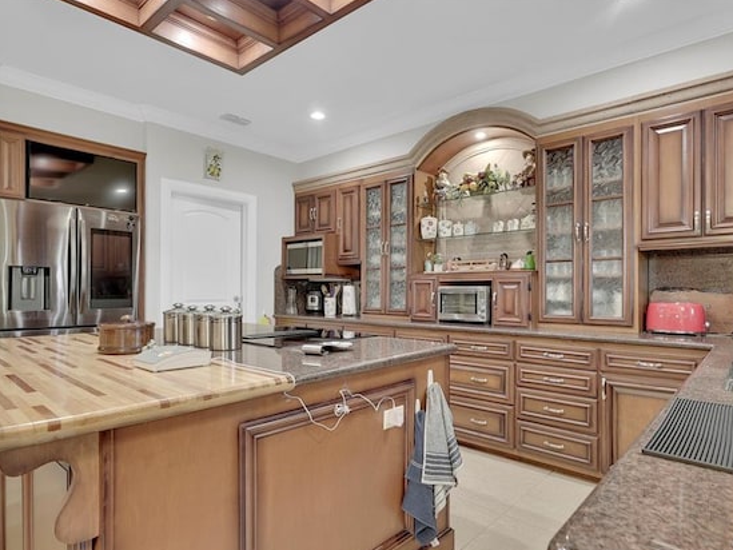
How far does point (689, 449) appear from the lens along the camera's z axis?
827 mm

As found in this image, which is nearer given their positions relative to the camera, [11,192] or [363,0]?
[363,0]

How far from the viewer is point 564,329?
3101mm

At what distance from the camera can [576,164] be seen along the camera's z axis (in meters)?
3.07

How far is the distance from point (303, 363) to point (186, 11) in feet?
6.41

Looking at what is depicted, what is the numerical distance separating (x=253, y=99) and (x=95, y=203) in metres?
1.62

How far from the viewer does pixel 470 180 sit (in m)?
3.90

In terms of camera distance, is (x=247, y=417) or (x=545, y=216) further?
(x=545, y=216)

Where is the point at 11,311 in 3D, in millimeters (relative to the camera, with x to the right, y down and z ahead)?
(-2641, 274, 3376)

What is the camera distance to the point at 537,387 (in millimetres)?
3009

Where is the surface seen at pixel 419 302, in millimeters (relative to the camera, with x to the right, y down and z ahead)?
(479, 244, 3906)

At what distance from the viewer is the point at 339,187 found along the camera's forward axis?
4812 mm

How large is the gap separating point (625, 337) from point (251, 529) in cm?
247

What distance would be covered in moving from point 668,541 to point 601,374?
98.2 inches

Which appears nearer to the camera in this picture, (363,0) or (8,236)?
(363,0)

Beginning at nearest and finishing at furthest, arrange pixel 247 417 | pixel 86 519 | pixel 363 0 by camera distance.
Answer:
1. pixel 86 519
2. pixel 247 417
3. pixel 363 0

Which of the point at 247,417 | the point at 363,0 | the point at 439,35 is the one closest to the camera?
the point at 247,417

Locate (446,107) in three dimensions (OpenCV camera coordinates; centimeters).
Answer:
(72, -149, 391)

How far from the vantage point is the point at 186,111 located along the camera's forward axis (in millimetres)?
4205

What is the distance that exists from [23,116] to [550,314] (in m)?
4.30

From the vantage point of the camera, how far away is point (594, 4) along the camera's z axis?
2524 mm

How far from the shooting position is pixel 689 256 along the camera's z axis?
2.90m

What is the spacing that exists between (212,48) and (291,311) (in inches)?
130
